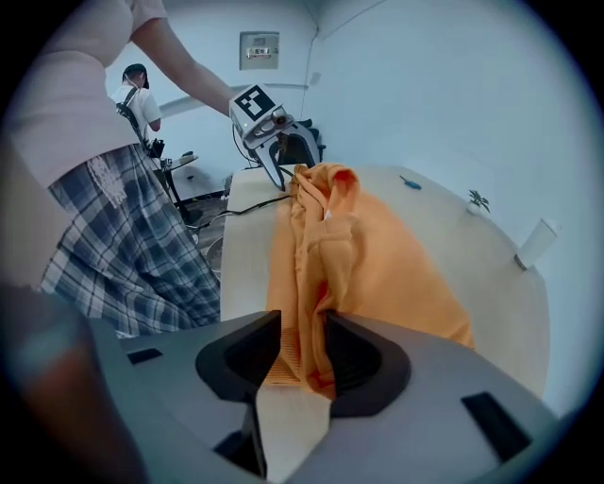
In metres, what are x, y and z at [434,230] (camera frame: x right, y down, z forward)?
(0.305, -0.027, 0.263)

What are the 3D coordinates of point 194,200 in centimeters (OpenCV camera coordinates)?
(-168.5, -63.7, 186.4)

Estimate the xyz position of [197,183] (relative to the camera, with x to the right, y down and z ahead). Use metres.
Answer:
(-1.552, -0.852, 1.735)

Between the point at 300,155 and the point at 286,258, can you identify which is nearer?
the point at 286,258

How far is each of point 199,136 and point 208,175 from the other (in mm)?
547

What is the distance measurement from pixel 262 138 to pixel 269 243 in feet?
0.623

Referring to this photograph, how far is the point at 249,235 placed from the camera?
9.13 inches

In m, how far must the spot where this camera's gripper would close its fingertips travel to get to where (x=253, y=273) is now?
0.096

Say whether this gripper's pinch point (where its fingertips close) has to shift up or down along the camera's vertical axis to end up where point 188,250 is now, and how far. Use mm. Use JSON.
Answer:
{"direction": "up", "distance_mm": 38}

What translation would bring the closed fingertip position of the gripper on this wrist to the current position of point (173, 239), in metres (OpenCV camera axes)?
(-0.223, -0.057, 0.094)

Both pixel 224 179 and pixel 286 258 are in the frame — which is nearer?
pixel 286 258

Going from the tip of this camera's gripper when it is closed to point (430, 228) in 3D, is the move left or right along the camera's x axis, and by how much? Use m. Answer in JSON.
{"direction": "right", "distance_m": 0.303}

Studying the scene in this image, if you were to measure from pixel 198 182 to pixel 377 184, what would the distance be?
230.3 centimetres

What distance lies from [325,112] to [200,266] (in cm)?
196.7

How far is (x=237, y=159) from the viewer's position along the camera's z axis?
1712 mm

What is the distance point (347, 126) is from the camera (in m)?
1.106

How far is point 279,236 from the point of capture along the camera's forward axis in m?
0.222

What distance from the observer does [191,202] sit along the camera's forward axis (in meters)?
1.862

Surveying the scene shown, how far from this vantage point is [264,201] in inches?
12.37

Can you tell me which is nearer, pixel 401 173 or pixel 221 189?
pixel 401 173

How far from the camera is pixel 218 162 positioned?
165.5cm

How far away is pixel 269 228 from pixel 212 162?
2118 mm

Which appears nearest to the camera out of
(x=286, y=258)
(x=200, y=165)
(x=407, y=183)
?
(x=286, y=258)

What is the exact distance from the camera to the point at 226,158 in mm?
1656

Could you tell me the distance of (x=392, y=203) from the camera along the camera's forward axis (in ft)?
1.128

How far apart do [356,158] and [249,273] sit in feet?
4.564

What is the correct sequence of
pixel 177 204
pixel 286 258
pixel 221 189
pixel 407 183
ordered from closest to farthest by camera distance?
1. pixel 286 258
2. pixel 407 183
3. pixel 177 204
4. pixel 221 189
